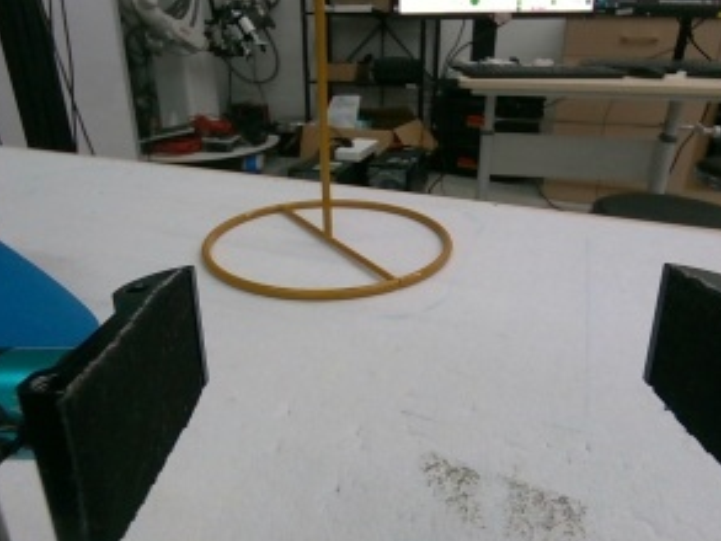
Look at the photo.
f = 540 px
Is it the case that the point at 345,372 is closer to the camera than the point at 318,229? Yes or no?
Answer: yes
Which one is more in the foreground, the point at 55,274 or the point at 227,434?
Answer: the point at 227,434
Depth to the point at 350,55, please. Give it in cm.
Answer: 330.3cm
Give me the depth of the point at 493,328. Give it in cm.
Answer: 25.6cm
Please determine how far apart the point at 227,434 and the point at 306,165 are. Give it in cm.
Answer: 159.2cm
